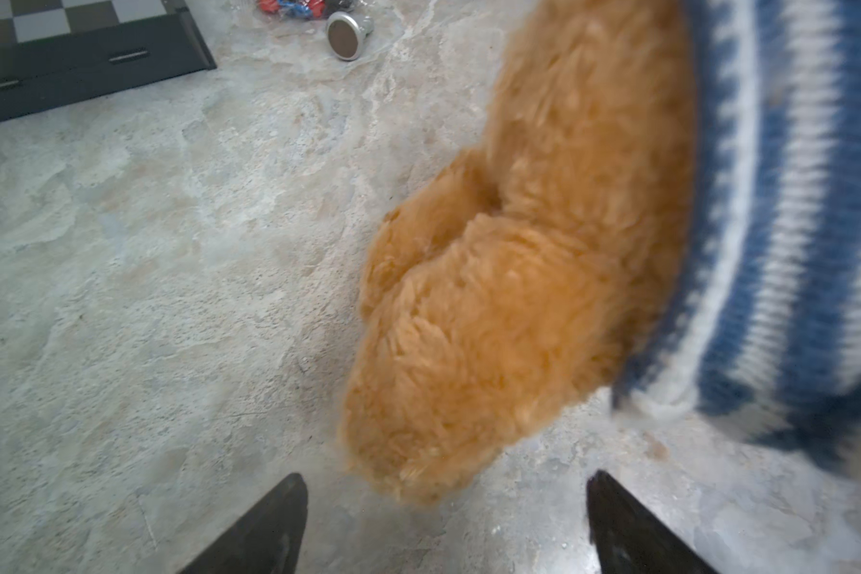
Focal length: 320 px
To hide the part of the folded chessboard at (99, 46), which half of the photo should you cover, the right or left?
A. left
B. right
A.

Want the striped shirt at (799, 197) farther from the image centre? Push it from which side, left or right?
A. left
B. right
A.

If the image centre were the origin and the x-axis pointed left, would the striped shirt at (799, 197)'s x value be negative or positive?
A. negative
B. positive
A.

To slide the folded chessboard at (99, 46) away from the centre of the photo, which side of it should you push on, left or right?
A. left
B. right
B.

